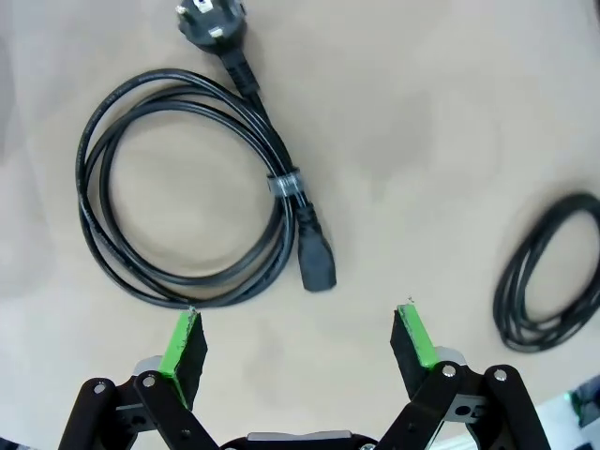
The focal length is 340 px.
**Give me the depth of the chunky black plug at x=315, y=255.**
20.7 cm

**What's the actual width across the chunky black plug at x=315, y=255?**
1.9 cm

